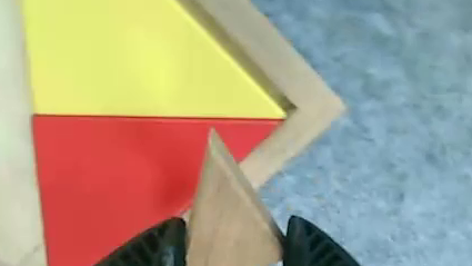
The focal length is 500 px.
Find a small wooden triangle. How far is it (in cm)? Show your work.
Pixel: (221, 223)
Opposite edges: (188, 217), (279, 231)
Span in pixels = sqrt((279 - 188)**2 + (231 - 217)**2) = 92 px
Actual span ~ 2.2 cm
Distance from the camera = focal length * actual span / span in pixels = 500 * 2.2 / 92 = 12.0 cm
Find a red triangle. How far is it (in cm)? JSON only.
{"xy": [117, 195], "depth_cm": 14.3}
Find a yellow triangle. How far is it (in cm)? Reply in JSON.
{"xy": [117, 39], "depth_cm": 12.9}
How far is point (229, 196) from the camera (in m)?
0.11
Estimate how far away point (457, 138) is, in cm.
14.8
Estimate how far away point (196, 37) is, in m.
0.13
